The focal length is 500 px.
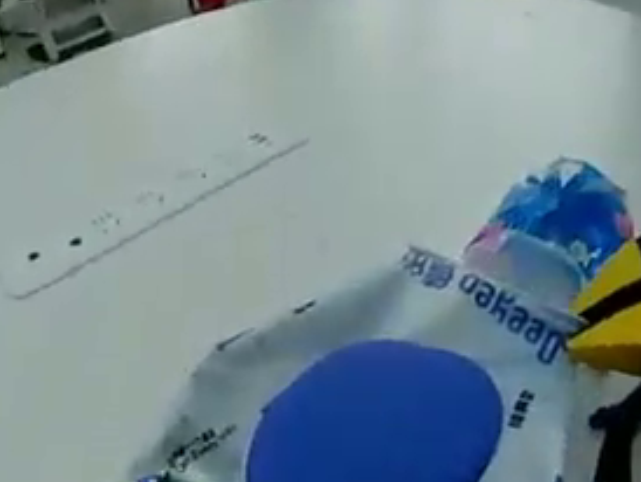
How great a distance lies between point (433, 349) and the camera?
19.1 centimetres

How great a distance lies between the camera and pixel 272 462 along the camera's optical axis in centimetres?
13.8

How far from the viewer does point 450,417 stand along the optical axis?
0.165m

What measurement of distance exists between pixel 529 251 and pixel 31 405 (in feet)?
0.909

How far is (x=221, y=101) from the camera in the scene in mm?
544

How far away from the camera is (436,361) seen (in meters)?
0.184

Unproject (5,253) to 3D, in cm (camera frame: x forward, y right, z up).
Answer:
(32.5, -23.9, -0.8)

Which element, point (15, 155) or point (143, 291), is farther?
point (15, 155)

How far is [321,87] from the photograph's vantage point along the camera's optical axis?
56.5cm

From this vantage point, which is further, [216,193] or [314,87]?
[314,87]

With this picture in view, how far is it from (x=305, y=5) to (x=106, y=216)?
79.7 cm

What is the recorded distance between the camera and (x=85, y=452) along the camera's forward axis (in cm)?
20.1

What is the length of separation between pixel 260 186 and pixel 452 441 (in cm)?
27.5

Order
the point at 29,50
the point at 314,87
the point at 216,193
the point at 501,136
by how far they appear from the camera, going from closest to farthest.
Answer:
the point at 216,193, the point at 501,136, the point at 314,87, the point at 29,50

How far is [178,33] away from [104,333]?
75.2 centimetres

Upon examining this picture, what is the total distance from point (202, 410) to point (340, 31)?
0.759 metres

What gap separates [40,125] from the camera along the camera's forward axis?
53.8 centimetres

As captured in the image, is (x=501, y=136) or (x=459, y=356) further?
(x=501, y=136)

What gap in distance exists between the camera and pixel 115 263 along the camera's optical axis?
0.315 meters

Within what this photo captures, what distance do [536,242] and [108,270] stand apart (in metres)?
0.268

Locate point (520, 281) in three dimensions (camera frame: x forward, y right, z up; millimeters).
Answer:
(233, 102, -18)

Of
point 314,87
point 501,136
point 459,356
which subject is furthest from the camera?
point 314,87

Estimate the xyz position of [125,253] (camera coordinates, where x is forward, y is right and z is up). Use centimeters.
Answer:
(32.4, -13.5, -0.9)
